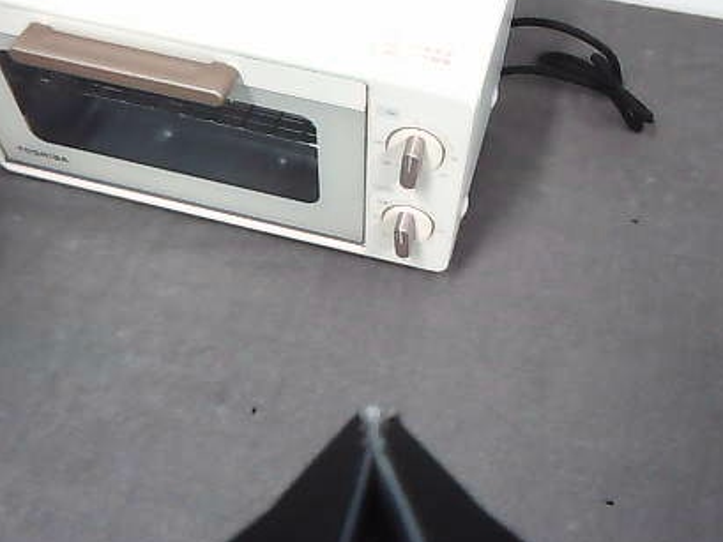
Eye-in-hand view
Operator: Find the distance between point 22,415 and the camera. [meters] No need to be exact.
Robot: 0.56 meters.
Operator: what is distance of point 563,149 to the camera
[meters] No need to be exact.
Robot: 0.71 meters.
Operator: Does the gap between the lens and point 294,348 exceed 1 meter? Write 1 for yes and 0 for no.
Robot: 0
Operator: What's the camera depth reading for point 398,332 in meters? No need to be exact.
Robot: 0.60 meters.
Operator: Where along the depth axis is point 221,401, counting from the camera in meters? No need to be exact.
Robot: 0.56 meters.
